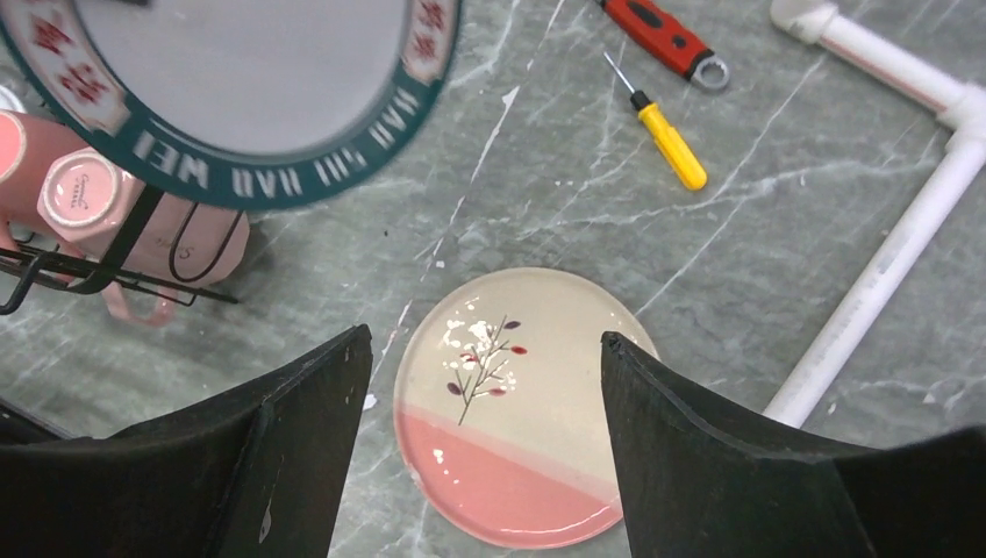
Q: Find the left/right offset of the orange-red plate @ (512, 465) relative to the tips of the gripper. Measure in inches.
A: right: 0.5 inches
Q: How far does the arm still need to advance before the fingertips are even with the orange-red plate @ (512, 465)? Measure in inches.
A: 2.2 inches
